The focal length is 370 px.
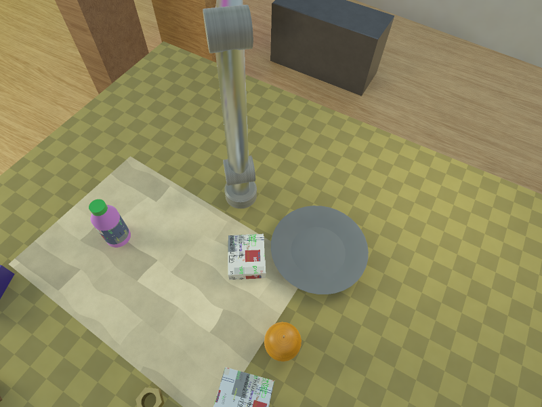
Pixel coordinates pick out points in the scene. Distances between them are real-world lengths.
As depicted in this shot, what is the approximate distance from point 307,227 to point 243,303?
0.217 metres

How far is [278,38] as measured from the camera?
2.361 metres

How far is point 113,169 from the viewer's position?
0.904m

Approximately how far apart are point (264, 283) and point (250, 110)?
49.6cm

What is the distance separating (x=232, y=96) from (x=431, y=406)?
62.3cm

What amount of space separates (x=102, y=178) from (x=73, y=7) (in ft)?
3.503

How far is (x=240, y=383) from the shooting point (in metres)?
0.456

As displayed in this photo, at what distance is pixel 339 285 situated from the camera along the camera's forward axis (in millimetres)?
742

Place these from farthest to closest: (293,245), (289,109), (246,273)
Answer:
(289,109)
(293,245)
(246,273)

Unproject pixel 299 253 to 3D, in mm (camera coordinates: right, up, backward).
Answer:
(60, -106, -792)

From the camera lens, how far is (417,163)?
936 millimetres

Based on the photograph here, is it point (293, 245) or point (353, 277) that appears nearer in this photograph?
point (353, 277)

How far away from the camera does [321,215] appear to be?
830 millimetres

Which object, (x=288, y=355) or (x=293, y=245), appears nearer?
(x=288, y=355)

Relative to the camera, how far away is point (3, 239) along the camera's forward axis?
79.8 centimetres

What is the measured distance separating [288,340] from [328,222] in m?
0.285

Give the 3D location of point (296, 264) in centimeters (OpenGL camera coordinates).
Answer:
(5.3, -12.6, -77.8)

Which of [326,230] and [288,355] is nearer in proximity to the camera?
[288,355]

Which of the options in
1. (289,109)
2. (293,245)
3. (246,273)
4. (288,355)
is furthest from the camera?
(289,109)

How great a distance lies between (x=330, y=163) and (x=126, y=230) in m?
0.499

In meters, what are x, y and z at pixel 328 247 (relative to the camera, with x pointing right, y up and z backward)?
(0.124, -0.094, -0.801)

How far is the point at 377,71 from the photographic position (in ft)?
8.224

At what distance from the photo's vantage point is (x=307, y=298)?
2.445 ft
